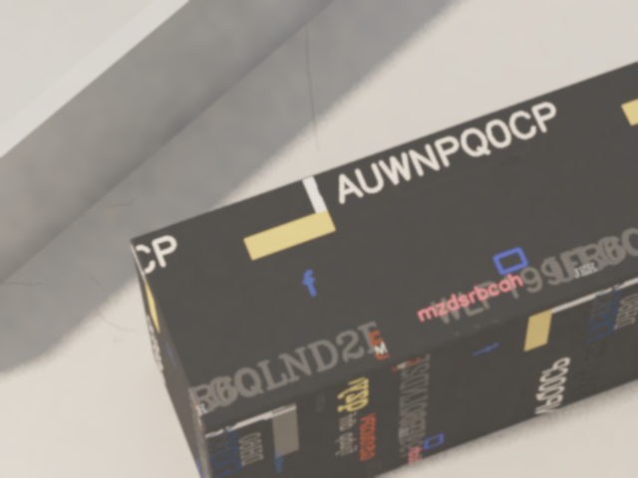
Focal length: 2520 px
The scene depth at point (1, 183) is 774 millimeters.
The distance of point (1, 183) from point (117, 94) is about 48 millimeters.
By my estimate, point (267, 5) is 829 millimeters from the camera.
